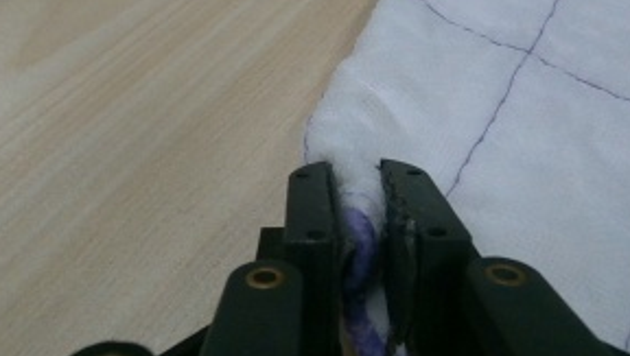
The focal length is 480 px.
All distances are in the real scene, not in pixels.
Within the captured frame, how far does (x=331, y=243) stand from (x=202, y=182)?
0.057 meters

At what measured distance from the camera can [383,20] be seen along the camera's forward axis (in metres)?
0.135

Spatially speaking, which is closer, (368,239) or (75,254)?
(368,239)

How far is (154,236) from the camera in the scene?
0.114 m

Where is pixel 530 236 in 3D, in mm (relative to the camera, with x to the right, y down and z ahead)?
(47, 13, 102)

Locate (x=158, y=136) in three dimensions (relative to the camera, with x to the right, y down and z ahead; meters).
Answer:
(-0.042, -0.011, 0.126)

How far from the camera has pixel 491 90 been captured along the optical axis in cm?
12.8

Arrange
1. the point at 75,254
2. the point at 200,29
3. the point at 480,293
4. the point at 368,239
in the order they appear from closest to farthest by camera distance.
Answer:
the point at 480,293 < the point at 368,239 < the point at 75,254 < the point at 200,29

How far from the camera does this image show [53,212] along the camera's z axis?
0.117 metres

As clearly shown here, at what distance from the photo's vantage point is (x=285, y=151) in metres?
0.122

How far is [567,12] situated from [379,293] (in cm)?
11.6

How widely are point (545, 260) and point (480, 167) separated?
0.084ft

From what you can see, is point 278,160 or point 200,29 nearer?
point 278,160

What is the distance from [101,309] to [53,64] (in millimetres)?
75

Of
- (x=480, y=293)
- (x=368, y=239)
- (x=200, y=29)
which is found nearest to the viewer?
(x=480, y=293)

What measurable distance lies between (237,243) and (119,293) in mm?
29

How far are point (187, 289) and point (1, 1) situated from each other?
0.372ft

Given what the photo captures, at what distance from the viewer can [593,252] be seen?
101mm

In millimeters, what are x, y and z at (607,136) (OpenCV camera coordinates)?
(75, -11, 120)

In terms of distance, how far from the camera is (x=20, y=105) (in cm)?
13.0

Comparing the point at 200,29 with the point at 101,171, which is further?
the point at 200,29

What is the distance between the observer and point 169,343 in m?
0.104

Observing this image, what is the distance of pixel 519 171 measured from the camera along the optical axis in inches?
4.44
